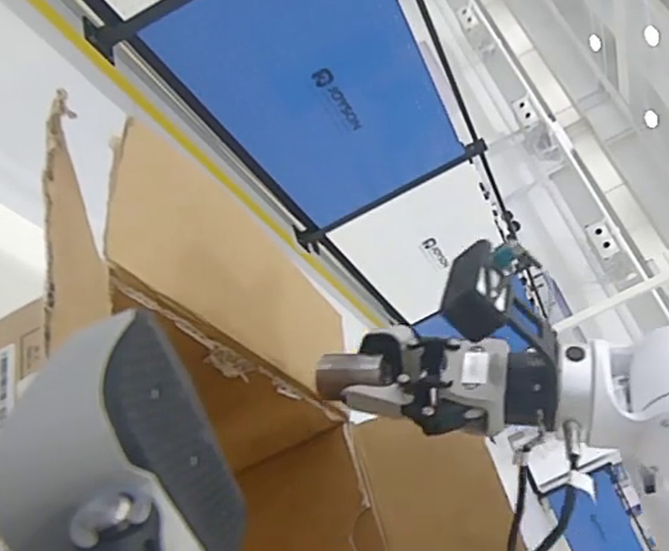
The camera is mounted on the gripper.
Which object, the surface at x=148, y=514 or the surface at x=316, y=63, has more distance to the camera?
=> surface at x=316, y=63
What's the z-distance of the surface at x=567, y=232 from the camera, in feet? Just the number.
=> 21.6
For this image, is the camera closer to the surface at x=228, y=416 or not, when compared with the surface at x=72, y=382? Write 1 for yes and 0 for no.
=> 0
